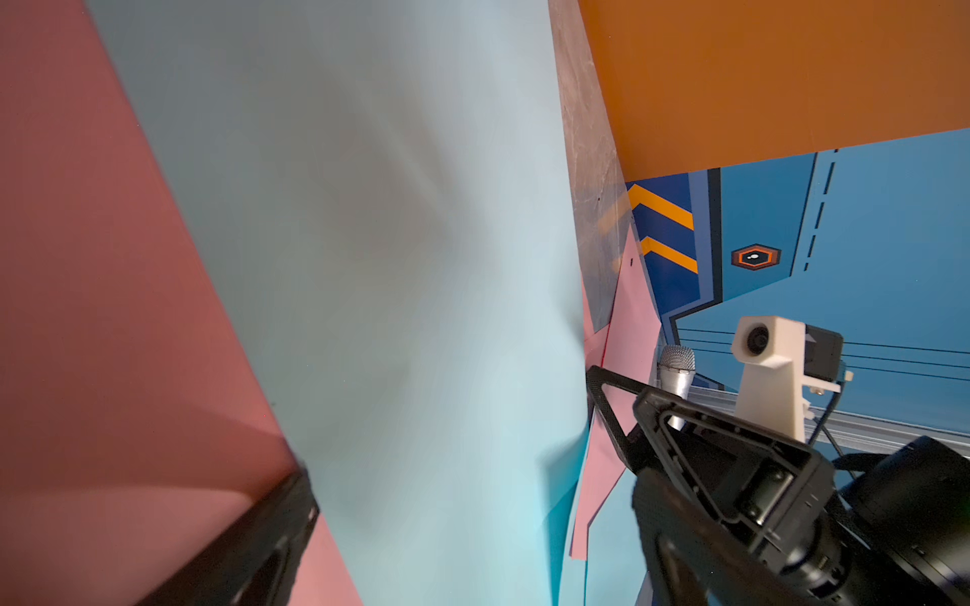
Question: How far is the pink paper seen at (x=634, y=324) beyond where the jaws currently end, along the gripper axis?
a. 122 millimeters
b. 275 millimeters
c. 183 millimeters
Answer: b. 275 millimeters

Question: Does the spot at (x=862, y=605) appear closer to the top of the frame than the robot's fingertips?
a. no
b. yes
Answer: a. no

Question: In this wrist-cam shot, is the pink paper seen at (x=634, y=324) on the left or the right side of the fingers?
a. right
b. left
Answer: a. right

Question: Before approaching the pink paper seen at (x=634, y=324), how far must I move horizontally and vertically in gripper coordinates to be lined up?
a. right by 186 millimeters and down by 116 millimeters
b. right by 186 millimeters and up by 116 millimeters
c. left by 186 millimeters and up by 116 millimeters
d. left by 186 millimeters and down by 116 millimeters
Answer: a. right by 186 millimeters and down by 116 millimeters

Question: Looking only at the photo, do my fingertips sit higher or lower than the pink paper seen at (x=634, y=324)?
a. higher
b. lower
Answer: b. lower

